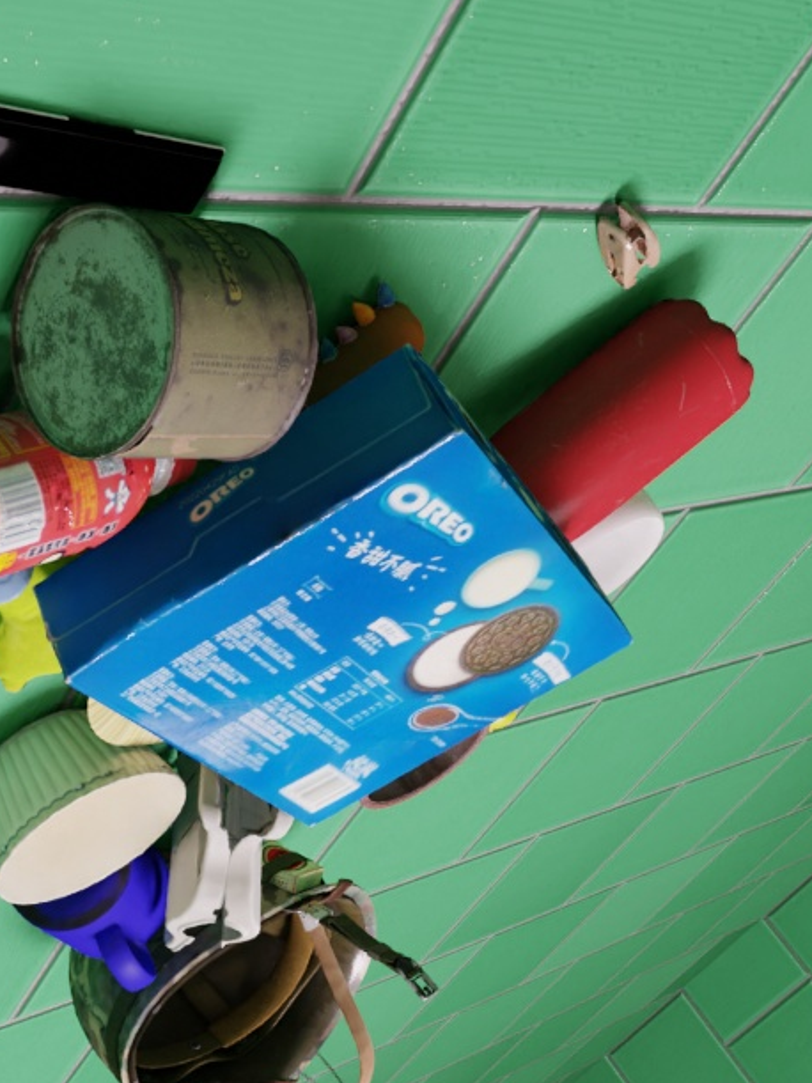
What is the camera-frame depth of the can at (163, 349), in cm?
59.6
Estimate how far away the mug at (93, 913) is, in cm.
96.6
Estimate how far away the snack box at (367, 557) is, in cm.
74.8
